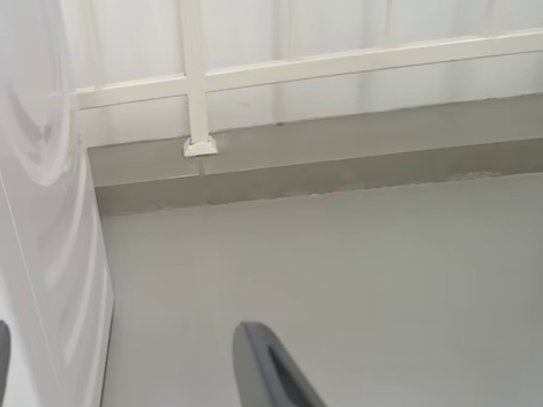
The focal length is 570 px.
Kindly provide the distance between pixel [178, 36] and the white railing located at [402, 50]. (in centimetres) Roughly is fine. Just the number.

42

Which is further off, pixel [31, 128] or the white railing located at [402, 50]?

white railing located at [402, 50]

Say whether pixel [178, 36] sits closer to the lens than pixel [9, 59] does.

No.

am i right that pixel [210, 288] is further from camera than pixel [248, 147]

No.

